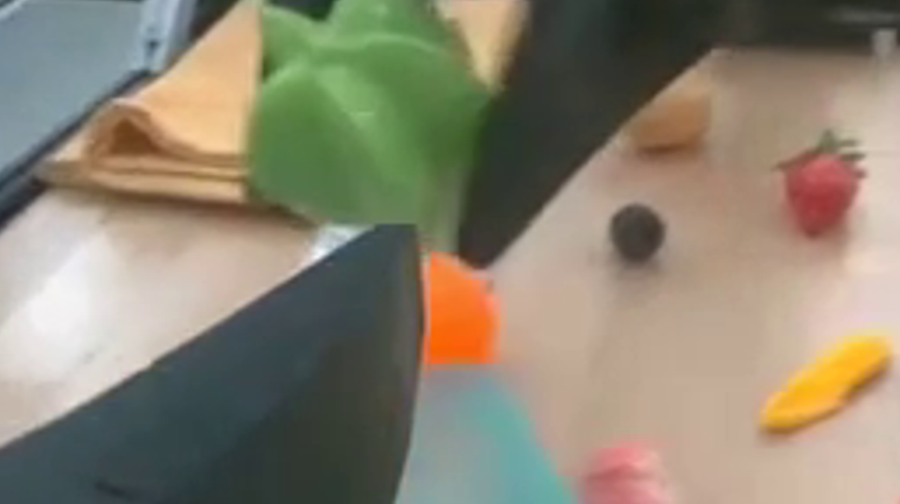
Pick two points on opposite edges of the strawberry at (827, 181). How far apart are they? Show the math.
Actual span: about 3.9 cm
Edge pixels: (789, 210), (860, 158)
Span in the image = sqrt((860 - 789)^2 + (210 - 158)^2) = 88 px
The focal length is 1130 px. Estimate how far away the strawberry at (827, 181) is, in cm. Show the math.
Depth = focal length * actual span / span in the image = 1130 * 3.9 / 88 = 50.1 cm
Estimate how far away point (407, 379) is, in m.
0.109
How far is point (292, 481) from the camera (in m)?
0.078
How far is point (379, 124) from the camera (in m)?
0.194
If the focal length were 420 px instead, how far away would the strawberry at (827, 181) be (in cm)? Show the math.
Depth = focal length * actual span / span in the image = 420 * 3.9 / 88 = 18.6 cm
